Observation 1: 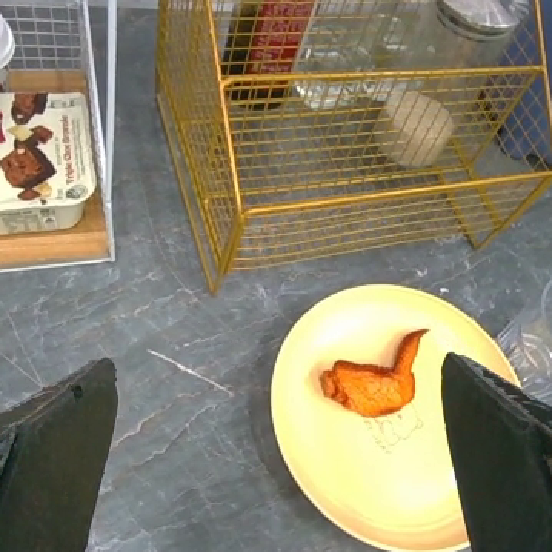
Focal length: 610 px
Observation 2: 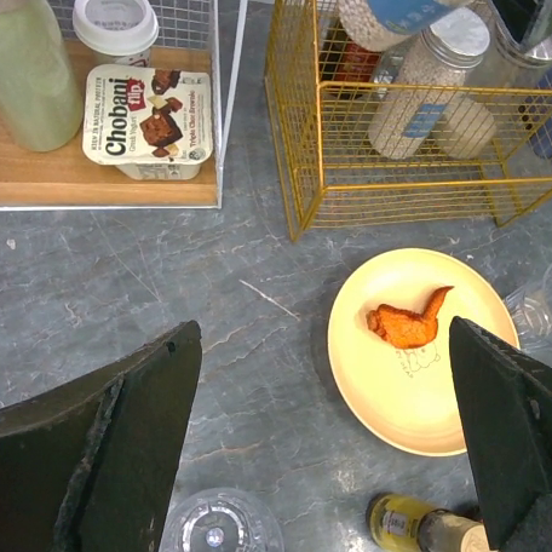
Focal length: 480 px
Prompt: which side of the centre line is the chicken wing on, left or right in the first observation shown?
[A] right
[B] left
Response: A

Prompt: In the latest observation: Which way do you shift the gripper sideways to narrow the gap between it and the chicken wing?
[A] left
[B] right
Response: B

